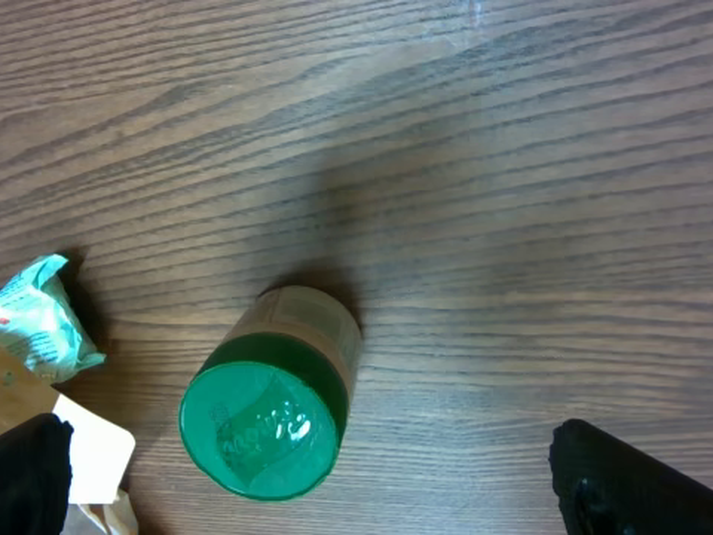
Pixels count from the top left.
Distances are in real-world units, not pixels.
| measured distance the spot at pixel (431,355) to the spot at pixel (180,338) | 0.14m |
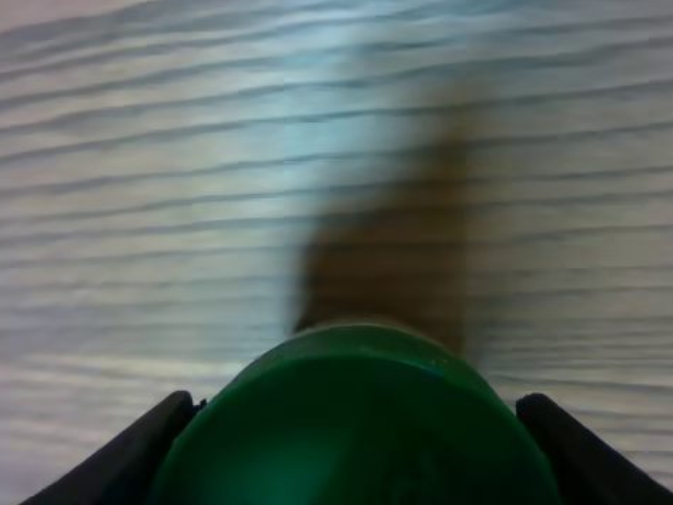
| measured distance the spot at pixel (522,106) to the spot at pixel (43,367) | 0.19m |
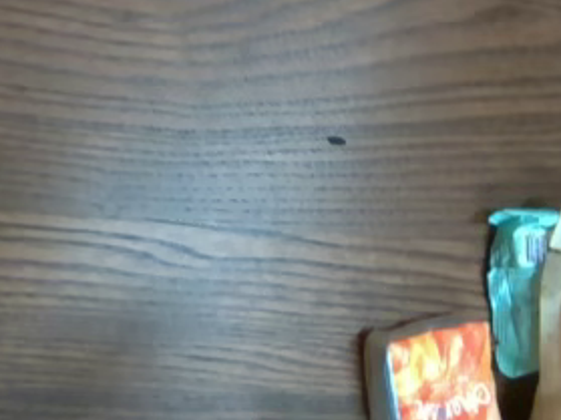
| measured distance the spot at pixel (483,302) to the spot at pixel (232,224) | 0.13m |
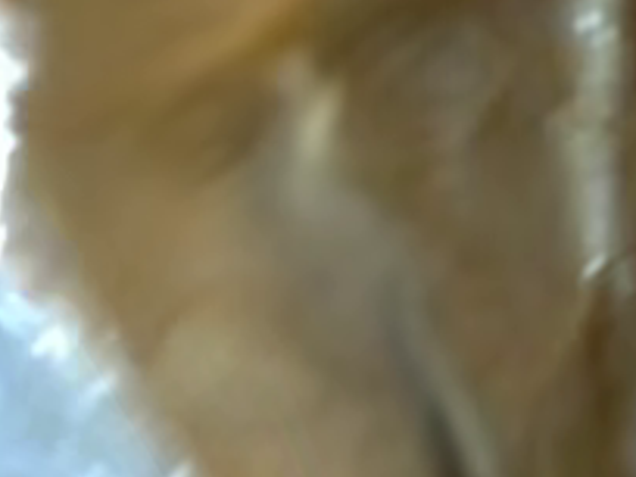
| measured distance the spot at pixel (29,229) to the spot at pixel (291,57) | 0.02m |
